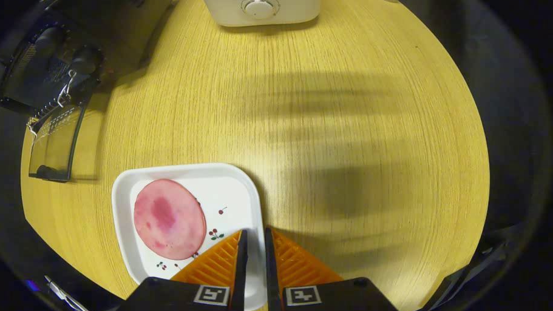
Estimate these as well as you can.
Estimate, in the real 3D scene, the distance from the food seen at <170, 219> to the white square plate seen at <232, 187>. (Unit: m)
Somewhere around 0.067 metres.
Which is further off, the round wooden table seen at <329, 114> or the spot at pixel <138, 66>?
The spot at pixel <138, 66> sits farther back.
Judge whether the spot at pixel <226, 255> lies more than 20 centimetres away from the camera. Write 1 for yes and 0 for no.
0
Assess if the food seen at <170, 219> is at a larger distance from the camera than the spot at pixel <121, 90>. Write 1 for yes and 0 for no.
0
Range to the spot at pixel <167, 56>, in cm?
About 18.3 centimetres from the camera.
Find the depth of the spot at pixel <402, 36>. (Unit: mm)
The camera is 159 millimetres from the spot at pixel <402, 36>.
